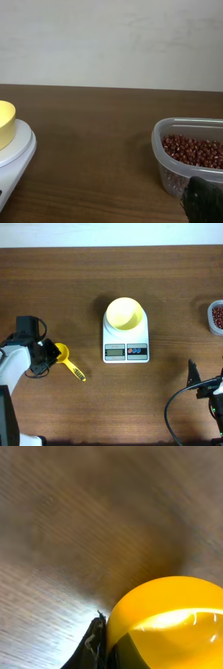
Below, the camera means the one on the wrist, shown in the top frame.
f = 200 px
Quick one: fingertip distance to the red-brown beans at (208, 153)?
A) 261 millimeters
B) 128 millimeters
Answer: A
